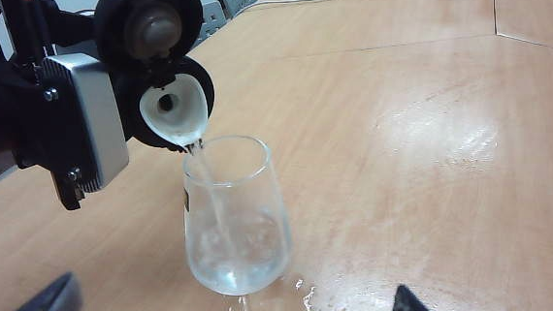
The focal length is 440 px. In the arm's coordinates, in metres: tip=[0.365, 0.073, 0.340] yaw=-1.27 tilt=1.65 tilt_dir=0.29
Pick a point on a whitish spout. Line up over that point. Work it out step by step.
Whitish spout: pixel (174, 113)
Where the gripper would land: below the picture
Error right in the picture ≈ -0.064 m
Error up in the picture ≈ 0.187 m
Picture right, in the arm's axes = (cos(yaw), sin(yaw)) = (cos(-1.27), sin(-1.27)) = (0.296, -0.955)
Picture up, in the arm's axes = (-sin(yaw), cos(yaw)) = (0.955, 0.296)
Move = error right × picture right + error up × picture up = -0.064 × (0.296, -0.955) + 0.187 × (0.955, 0.296) = (0.160, 0.116) m
New position = tip + move = (0.365, 0.073) + (0.160, 0.116) = (0.525, 0.189) m
Length of the move = √(0.160² + 0.116²) = 0.198 m
Already lined up (within 0.02 m)? 0.198 ≥ 0.02, so no
